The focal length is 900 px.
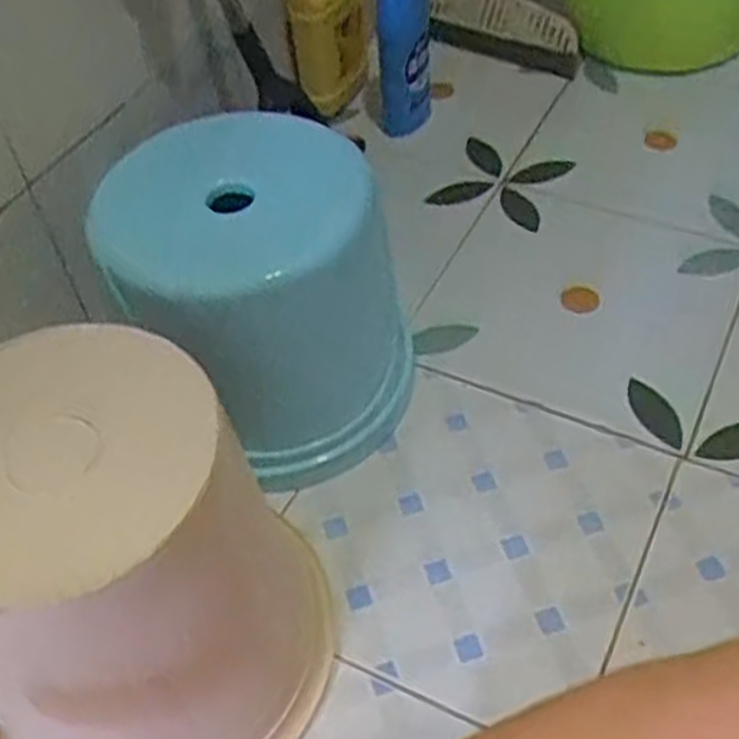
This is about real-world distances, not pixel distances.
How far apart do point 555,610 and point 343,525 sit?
19.6 centimetres

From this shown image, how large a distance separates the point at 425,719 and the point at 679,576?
0.242m

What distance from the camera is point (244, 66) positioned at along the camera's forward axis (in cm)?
100.0

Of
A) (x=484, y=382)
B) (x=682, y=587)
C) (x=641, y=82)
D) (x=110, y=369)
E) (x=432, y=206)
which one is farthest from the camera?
(x=641, y=82)

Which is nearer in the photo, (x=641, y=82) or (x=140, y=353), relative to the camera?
(x=140, y=353)

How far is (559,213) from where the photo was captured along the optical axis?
1.046 meters

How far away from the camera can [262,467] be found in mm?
822

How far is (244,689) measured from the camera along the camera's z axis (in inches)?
24.40

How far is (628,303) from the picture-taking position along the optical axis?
3.429 feet

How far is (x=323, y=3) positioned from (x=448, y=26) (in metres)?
0.328

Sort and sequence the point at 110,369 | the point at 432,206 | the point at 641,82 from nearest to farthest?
the point at 110,369
the point at 432,206
the point at 641,82

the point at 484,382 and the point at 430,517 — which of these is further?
the point at 484,382

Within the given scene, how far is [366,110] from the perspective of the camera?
4.032 feet

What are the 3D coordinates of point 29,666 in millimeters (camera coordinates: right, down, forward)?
(-192, 168, 509)

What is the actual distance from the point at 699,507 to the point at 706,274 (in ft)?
1.008

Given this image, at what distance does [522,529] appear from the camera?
0.781 m

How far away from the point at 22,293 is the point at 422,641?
54.2cm

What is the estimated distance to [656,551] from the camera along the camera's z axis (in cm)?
76.0

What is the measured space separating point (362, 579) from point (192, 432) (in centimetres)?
27.8

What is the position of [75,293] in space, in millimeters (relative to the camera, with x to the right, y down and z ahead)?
(-302, -79, 925)

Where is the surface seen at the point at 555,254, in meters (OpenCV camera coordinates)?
(0.218, -0.135, 1.052)

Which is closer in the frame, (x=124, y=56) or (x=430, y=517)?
(x=430, y=517)

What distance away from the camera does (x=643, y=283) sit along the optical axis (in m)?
1.003
